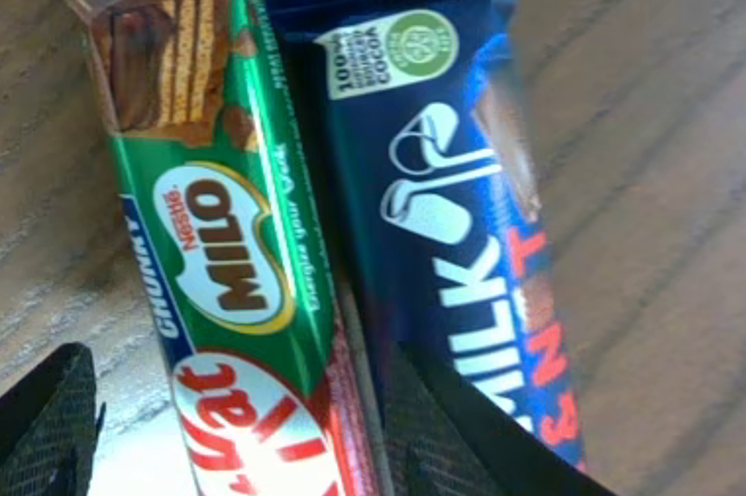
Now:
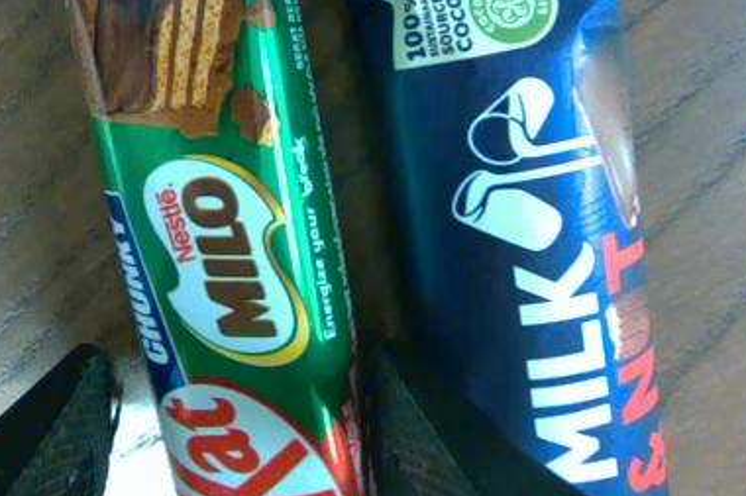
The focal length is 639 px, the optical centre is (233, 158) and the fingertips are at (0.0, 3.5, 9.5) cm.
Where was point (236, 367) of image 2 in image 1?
[235, 337]
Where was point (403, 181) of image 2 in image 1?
[344, 189]
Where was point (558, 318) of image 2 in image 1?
[473, 299]
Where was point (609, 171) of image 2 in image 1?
[508, 176]
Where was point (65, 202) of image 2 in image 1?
[79, 205]
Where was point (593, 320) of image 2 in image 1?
[502, 300]
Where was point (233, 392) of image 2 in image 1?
[233, 358]
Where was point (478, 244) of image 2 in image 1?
[404, 240]
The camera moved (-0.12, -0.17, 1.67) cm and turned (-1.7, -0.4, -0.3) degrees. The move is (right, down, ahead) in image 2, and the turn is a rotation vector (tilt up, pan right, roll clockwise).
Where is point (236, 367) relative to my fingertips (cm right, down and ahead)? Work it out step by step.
In image 1: (235, 337)
Lens distortion: small
With the camera's turn undone = (235, 337) rotated by (1.7, 0.4, 0.3) degrees = (239, 317)
Disparity in y = 317 - 367 = -50 px
Pixels from centre = 317 - 158 = 159 px
Depth = (focal length · move down - pixels from centre · move ahead) / disparity = (639 · (-0.17) - 159 · 1.67) / (-50) = (-108.63 - 265.53) / (-50) = -374.16 / (-50) = 7.5 cm
Right of the camera = (x - centre x) · depth / focal length = (236 - 233) · 7.5 / 639 = 0.0 cm
Down from the camera = (y - centre y) · depth / focal length = (367 - 158) · 7.5 / 639 = 2.5 cm
From the fingertips = (right, down, depth) - fingertips = (0.0, 2.5, 7.5) - (0.0, 3.5, 9.5) = (0.0, -1.0, -2.0) cm
Between the fingers? maybe
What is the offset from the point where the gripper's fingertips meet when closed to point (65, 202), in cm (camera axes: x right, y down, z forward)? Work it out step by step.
In image 1: (79, 205)
Lens distortion: small
With the camera's turn undone = (79, 205) rotated by (1.7, 0.4, 0.3) degrees = (84, 185)
Disparity in x = 84 - 65 = 19 px
Pixels from centre = 84 - 233 = -149 px
Depth = (focal length · move right - pixels from centre · move ahead) / disparity = (639 · (-0.12) - (-149) · 1.67) / 19 = (-76.68 - (-248.83)) / 19 = 172.15 / 19 = 9.1 cm
Right of the camera = (x - centre x) · depth / focal length = (65 - 233) · 9.1 / 639 = -2.4 cm
Down from the camera = (y - centre y) · depth / focal length = (202 - 158) · 9.1 / 639 = 0.6 cm
From the fingertips = (right, down, depth) - fingertips = (-2.4, 0.6, 9.1) - (0.0, 3.5, 9.5) = (-2.4, -2.9, -0.4) cm
Between the fingers? no
